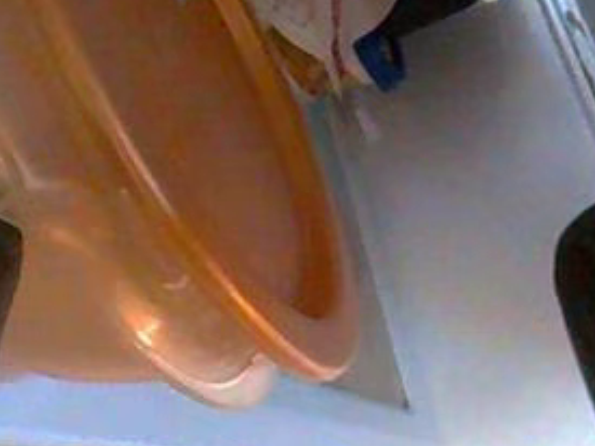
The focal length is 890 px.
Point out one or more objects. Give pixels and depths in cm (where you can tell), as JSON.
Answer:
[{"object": "translucent orange tub", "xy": [68, 85], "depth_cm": 9.9}, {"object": "white shelf", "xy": [479, 239]}]

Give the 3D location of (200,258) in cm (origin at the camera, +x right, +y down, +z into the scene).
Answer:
(-1.3, 0.5, 11.2)

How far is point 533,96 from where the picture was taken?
1.636ft

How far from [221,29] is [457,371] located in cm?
31.0

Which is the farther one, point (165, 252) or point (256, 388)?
point (256, 388)

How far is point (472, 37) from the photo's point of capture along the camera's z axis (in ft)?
1.689

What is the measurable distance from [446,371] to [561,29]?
20.3cm

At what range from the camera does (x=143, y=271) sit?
0.111 m

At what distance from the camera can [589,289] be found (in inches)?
3.81

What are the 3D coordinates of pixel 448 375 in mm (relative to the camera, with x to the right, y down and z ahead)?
(82, 84, 491)

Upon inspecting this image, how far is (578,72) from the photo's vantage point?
0.500m

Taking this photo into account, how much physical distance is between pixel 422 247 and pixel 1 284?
43.4 centimetres

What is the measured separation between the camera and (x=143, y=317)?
0.118m

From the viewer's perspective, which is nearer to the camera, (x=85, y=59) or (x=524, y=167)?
(x=85, y=59)

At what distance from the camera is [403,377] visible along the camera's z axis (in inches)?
19.51

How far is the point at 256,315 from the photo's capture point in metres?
0.125

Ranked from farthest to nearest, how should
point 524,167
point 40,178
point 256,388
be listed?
1. point 524,167
2. point 256,388
3. point 40,178

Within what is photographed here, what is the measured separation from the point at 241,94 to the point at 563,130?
305mm
